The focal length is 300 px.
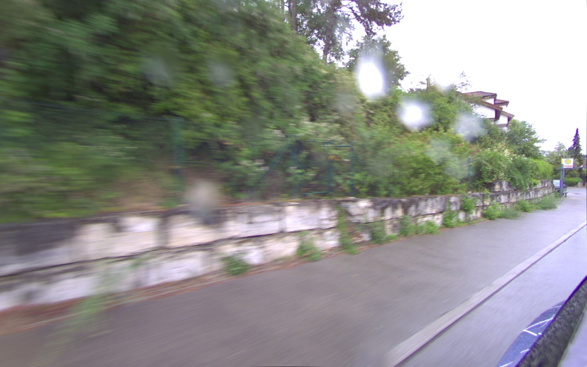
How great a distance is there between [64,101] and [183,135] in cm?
171

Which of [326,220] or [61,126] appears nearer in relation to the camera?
[61,126]

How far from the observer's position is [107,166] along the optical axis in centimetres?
446

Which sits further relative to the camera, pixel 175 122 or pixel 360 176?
pixel 360 176

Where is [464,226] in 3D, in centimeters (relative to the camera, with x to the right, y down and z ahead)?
(528, 134, 916)

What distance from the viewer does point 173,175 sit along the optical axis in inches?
208

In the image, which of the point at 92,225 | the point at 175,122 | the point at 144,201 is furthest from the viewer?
the point at 175,122

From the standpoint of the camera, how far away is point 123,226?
141 inches

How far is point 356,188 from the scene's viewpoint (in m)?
7.72

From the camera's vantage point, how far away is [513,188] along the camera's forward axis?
14.4 metres

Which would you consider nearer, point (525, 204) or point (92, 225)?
point (92, 225)

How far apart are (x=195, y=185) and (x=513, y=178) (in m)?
15.1

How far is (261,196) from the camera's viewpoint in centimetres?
609

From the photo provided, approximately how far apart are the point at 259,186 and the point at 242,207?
1088 mm

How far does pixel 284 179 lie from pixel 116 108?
10.7ft

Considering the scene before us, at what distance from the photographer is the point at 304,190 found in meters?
7.18

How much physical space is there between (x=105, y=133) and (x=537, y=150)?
34.6 meters

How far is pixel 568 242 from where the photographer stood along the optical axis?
7.67 metres

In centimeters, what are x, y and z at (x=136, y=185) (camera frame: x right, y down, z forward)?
(-222, 7, 441)

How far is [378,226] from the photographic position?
6.73 meters

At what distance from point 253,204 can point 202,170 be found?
1.50 meters

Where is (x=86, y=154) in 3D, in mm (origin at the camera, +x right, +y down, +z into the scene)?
(-2796, -343, 4182)

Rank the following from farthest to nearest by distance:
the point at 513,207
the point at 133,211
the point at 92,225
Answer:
the point at 513,207 > the point at 133,211 > the point at 92,225
